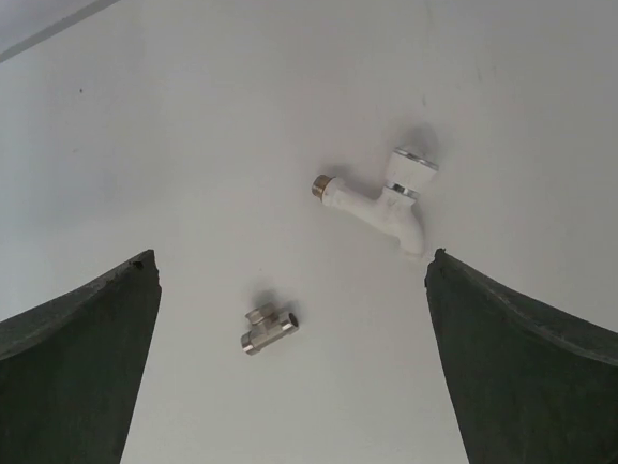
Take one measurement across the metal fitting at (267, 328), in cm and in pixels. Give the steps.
Physical span ≈ 3.3 cm
Opposite edges: (255, 308), (274, 341)
Span in the image = √((274 − 255)² + (341 − 308)²) = 38 px
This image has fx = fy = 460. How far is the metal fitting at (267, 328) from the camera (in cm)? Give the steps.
Distance = focal length × physical span ÷ span in the image = 460 × 3.3 ÷ 38 = 39.9 cm
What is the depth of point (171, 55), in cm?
52.5
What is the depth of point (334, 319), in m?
0.399
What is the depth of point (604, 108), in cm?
34.6
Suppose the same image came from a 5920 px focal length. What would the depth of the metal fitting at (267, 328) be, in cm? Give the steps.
Distance = focal length × physical span ÷ span in the image = 5920 × 3.3 ÷ 38 = 514.1 cm
